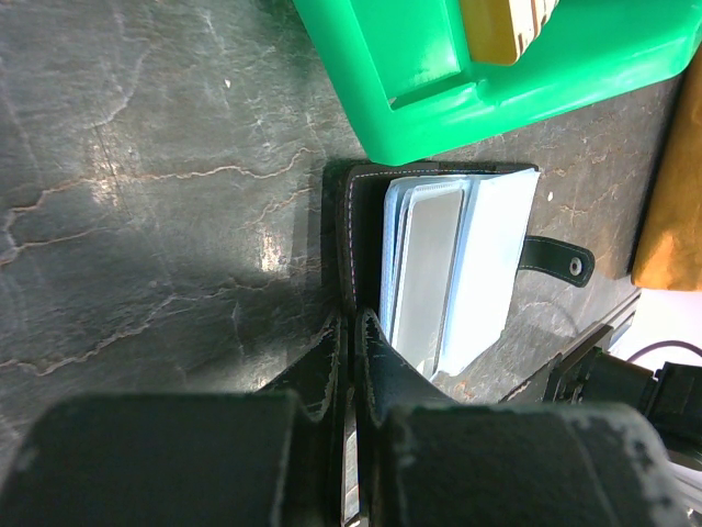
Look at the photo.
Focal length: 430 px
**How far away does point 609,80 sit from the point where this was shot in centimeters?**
9.1 cm.

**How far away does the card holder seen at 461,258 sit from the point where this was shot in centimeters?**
17.9 cm.

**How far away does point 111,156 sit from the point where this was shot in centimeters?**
8.7 cm.

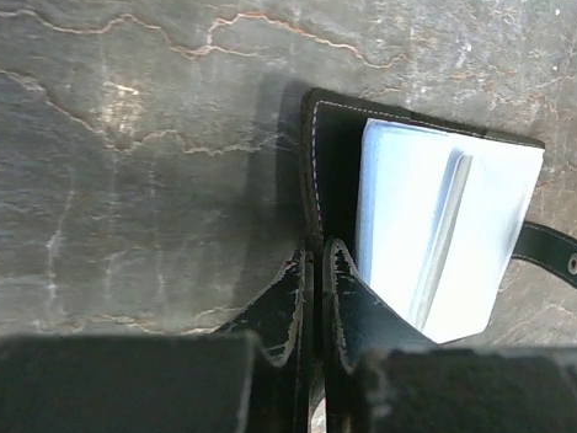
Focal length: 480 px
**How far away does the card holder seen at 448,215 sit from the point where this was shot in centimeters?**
18.6 cm.

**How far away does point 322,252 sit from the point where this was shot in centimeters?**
13.6 cm.

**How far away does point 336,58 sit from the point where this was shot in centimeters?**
14.5 cm.

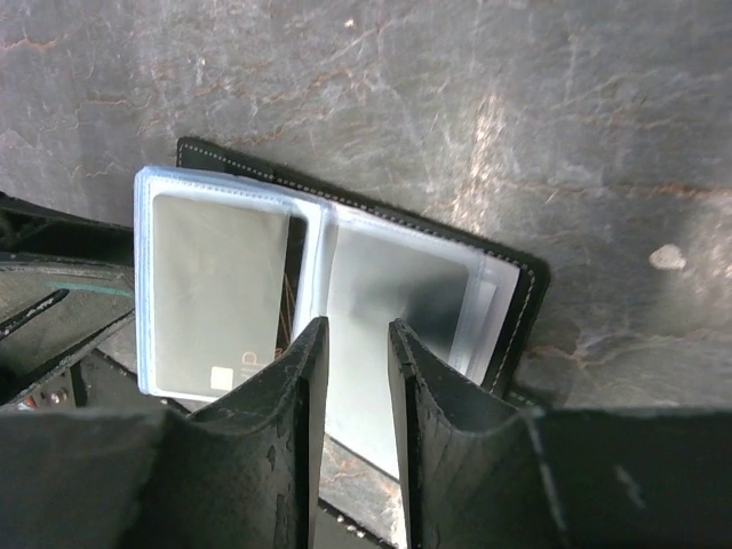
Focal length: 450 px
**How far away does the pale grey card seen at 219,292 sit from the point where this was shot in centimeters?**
16.8 cm.

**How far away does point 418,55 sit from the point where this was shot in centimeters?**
13.1 cm.

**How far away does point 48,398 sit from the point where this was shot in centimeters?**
33.8 cm.

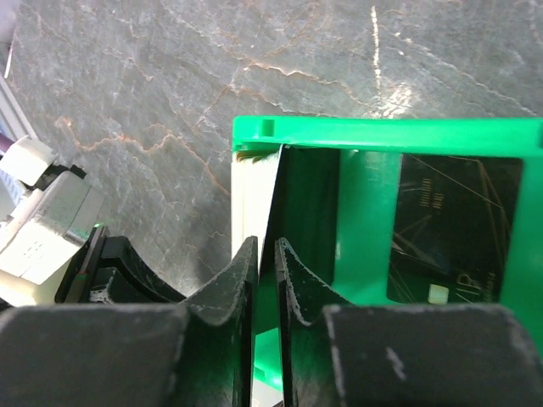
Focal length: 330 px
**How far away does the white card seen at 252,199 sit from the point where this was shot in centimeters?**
14.9 cm.

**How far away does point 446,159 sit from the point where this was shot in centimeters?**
16.0 cm.

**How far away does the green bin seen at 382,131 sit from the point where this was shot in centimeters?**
10.2 cm.

